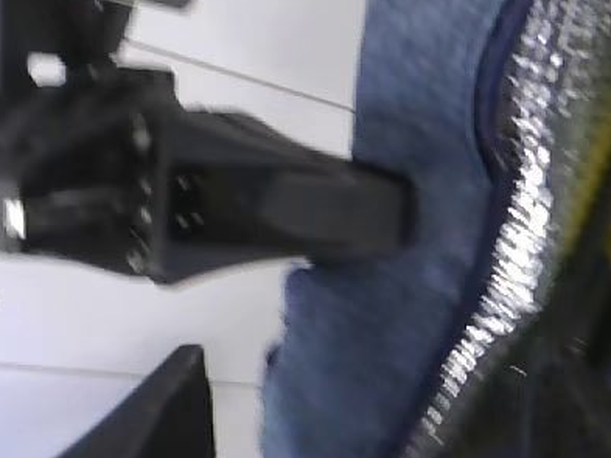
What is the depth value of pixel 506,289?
20.4 cm, roughly.
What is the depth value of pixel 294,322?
22.0 cm, roughly.
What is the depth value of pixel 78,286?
76.8 cm, roughly.
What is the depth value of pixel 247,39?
79.4 cm, roughly.
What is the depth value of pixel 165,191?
21.1 cm, roughly.
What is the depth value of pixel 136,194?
21.4 cm, roughly.
